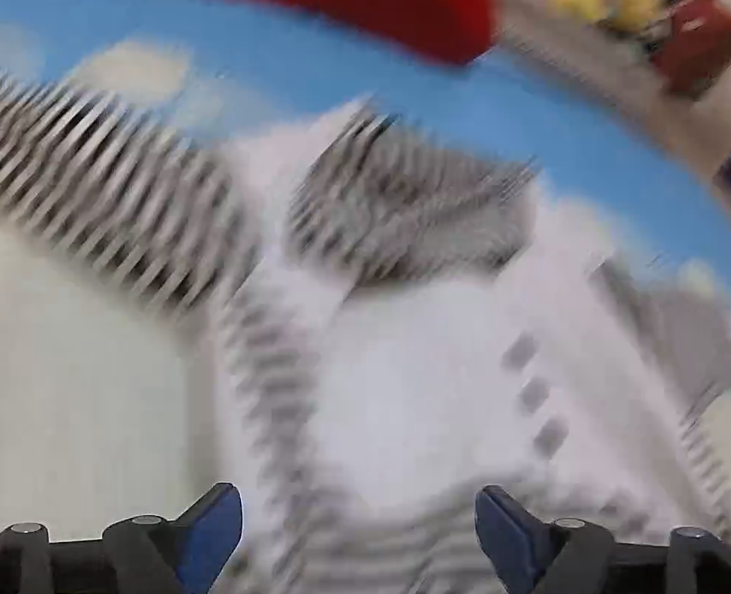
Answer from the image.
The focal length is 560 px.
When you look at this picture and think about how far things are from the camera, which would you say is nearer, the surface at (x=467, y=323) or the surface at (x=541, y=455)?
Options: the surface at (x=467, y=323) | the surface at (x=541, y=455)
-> the surface at (x=541, y=455)
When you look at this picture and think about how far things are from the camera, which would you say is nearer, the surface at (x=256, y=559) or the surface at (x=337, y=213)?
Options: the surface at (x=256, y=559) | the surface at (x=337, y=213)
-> the surface at (x=256, y=559)
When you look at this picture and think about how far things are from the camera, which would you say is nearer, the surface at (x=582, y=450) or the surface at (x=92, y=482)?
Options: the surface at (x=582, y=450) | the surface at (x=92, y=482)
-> the surface at (x=92, y=482)
